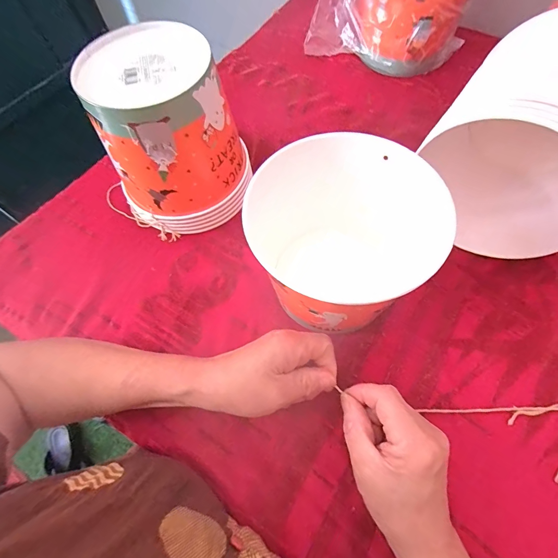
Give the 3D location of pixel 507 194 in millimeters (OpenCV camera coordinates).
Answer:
(272, -100, 390)

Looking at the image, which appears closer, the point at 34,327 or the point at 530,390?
the point at 530,390

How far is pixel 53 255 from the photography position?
1.369 ft

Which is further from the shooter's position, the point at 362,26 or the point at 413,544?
the point at 362,26

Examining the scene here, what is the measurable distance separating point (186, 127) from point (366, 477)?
1.093 feet

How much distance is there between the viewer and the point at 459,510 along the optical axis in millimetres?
280

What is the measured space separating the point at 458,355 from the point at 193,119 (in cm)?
34.8

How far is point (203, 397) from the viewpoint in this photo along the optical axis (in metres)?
0.262

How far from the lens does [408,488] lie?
22.4cm

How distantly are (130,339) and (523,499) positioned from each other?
0.406 m

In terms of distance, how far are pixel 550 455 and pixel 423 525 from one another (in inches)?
6.43

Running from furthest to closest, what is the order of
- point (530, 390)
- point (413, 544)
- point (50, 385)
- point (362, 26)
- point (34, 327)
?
point (362, 26)
point (34, 327)
point (530, 390)
point (50, 385)
point (413, 544)

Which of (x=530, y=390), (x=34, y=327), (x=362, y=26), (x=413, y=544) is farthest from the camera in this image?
(x=362, y=26)

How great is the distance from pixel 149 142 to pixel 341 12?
43.8 centimetres

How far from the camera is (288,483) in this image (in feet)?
0.961

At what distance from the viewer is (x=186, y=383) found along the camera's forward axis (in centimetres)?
26.8

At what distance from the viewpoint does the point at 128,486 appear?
0.769 ft

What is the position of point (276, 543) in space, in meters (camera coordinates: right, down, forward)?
(-0.002, 0.217, 0.269)

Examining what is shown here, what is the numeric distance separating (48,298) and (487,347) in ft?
1.633

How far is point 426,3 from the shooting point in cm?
43.8

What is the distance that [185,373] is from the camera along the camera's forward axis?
0.896ft

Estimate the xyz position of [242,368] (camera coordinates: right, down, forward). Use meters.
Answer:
(-0.029, 0.071, 0.259)

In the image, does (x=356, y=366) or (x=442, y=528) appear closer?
(x=442, y=528)
